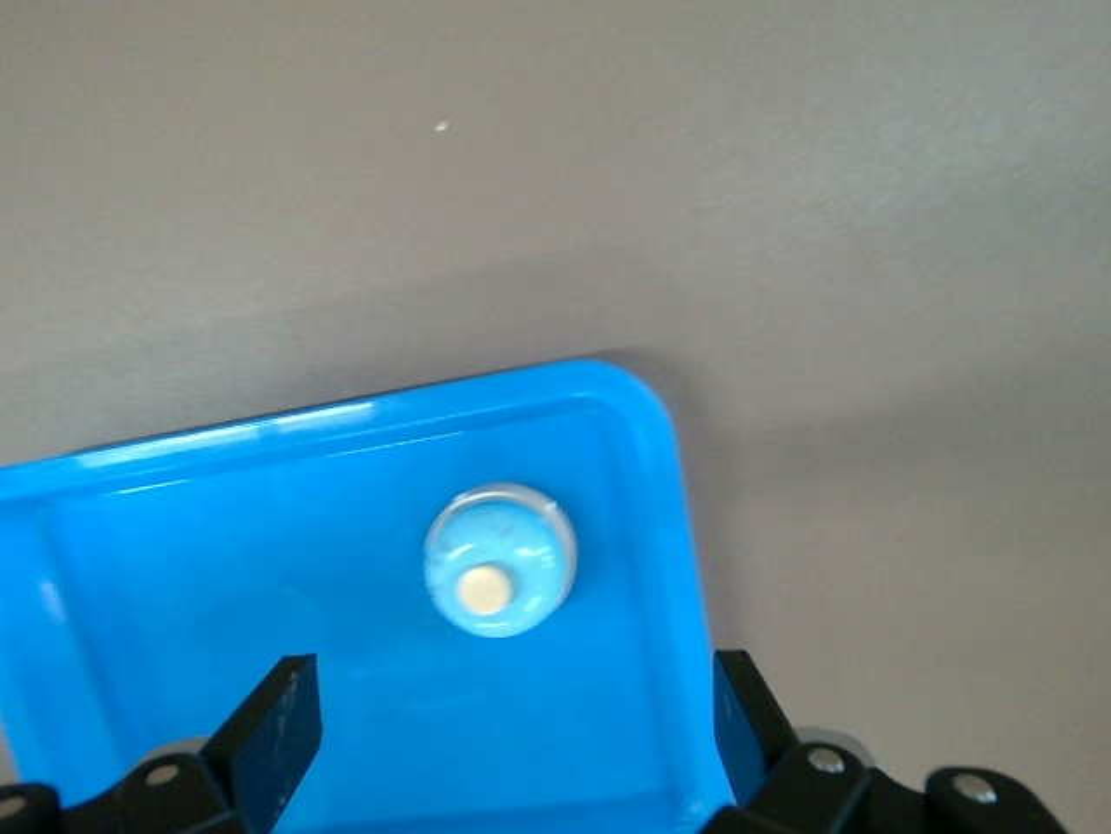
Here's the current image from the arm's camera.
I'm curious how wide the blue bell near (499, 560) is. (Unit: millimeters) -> Close to 64 mm.
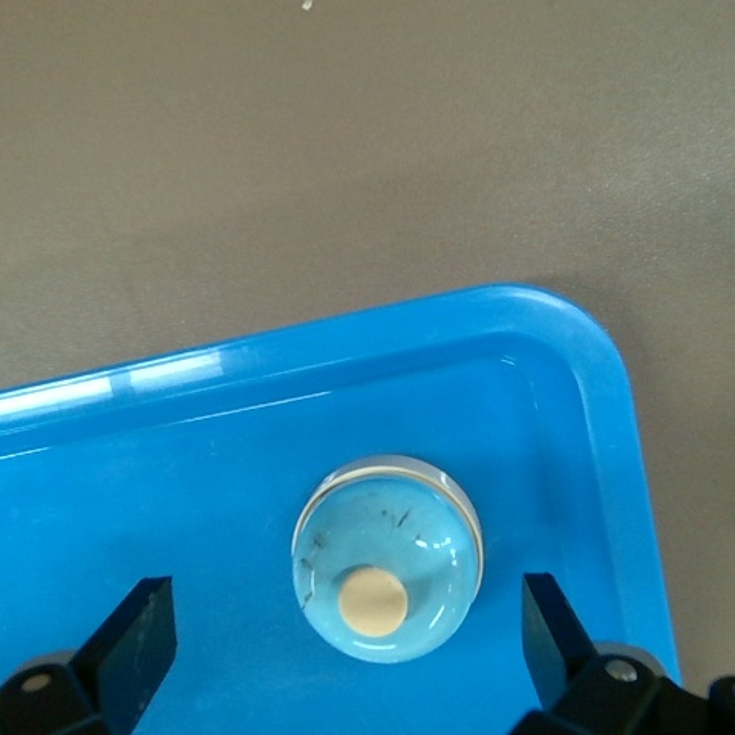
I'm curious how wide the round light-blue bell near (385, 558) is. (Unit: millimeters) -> Close to 59 mm.
